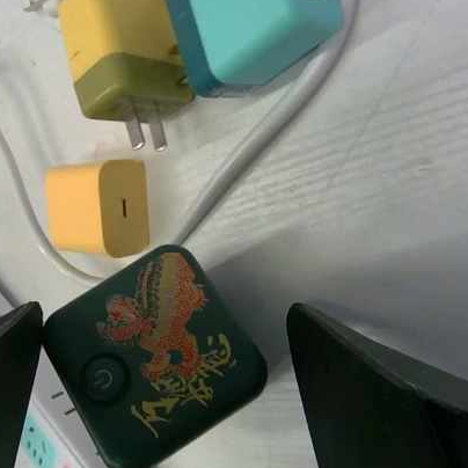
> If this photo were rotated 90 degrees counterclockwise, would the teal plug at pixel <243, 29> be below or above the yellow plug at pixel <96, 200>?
above
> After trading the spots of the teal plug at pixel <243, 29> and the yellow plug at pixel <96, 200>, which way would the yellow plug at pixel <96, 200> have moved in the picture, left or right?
right
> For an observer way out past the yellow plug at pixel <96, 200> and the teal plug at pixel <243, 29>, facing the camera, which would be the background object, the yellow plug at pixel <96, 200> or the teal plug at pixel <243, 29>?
the teal plug
